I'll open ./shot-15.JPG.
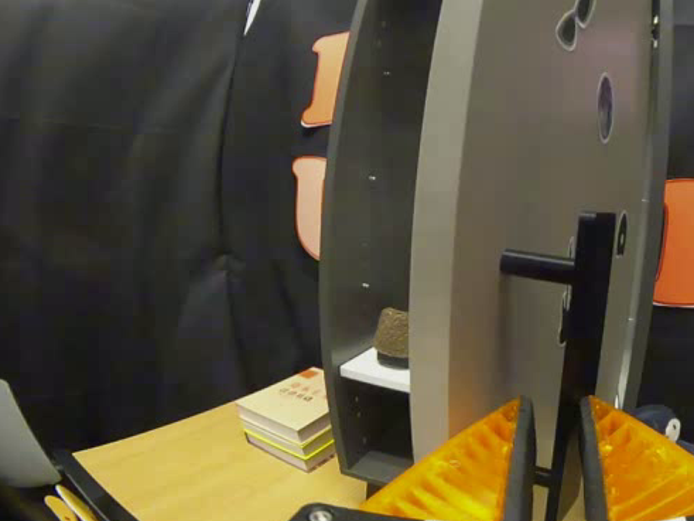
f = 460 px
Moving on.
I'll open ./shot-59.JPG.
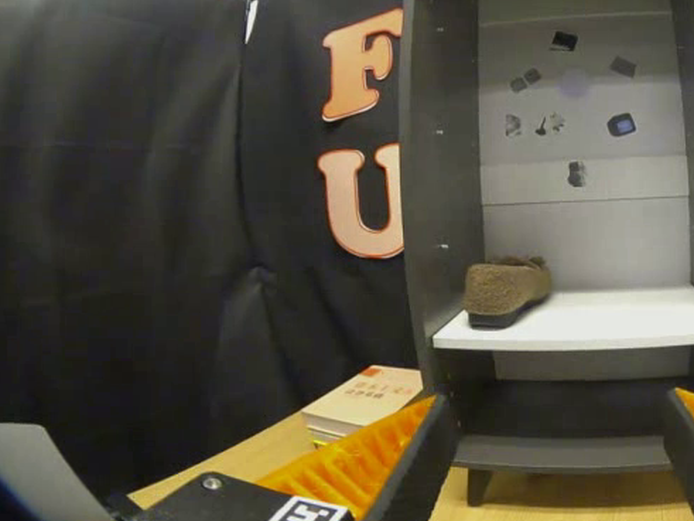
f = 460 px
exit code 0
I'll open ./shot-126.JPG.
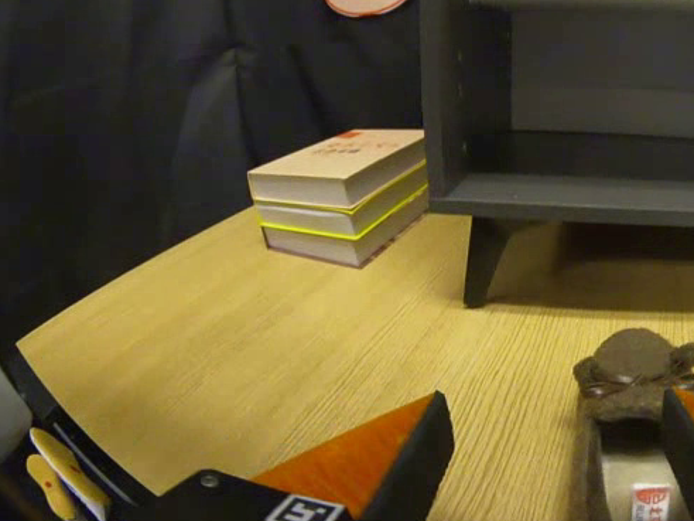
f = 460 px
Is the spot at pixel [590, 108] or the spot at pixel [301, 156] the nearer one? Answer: spot at pixel [590, 108]
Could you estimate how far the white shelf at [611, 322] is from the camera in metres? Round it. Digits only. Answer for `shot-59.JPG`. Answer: 0.45
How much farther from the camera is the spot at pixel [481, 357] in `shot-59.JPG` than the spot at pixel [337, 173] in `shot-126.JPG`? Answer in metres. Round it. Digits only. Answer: 0.18
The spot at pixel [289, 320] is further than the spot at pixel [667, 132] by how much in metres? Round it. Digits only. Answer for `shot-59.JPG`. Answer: 0.69
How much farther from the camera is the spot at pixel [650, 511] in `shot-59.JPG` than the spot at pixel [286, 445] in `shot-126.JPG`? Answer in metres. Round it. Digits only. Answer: 0.13
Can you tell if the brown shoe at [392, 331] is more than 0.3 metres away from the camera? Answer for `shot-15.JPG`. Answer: yes
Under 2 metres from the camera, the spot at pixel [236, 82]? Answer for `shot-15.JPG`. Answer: yes
